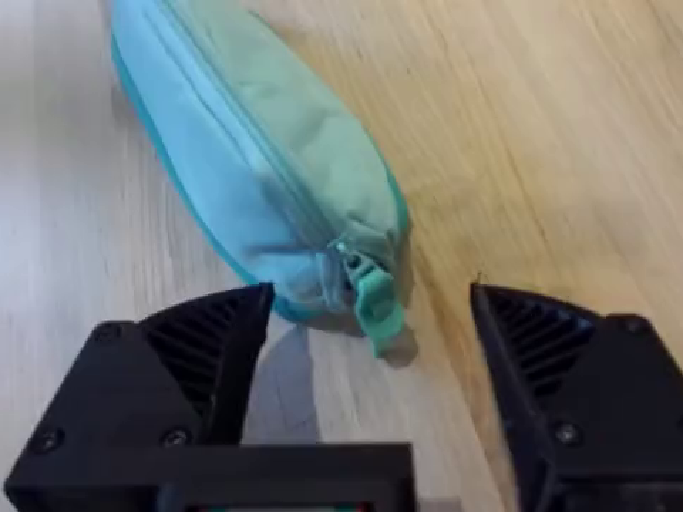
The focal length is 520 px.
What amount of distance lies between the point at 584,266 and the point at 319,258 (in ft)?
0.42

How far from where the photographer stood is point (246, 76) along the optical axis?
196mm

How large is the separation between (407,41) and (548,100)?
0.09 m

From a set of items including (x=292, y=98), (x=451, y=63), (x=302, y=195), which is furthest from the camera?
(x=451, y=63)

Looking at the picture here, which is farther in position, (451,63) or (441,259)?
(451,63)

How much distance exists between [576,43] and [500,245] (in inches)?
5.17

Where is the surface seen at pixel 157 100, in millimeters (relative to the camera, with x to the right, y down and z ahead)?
(-80, -68, 231)

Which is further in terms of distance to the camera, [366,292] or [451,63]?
[451,63]

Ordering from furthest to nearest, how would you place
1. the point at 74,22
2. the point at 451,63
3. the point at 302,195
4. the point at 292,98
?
the point at 74,22, the point at 451,63, the point at 292,98, the point at 302,195

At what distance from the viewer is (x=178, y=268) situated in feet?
0.87

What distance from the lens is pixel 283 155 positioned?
17.5cm

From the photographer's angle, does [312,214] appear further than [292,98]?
No

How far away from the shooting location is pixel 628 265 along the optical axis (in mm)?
232

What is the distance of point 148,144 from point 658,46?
0.29 m

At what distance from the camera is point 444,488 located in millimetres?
210

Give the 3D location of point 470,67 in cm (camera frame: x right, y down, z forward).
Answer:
(7.2, -10.5, 28.5)

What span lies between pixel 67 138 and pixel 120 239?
0.08 meters

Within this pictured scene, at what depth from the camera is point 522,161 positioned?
259mm

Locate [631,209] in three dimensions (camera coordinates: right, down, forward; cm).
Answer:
(13.8, -2.2, 24.2)

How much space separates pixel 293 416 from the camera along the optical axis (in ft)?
0.76

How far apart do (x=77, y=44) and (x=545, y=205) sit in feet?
0.98

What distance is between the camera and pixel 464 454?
0.21m

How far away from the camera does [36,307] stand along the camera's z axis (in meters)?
0.27
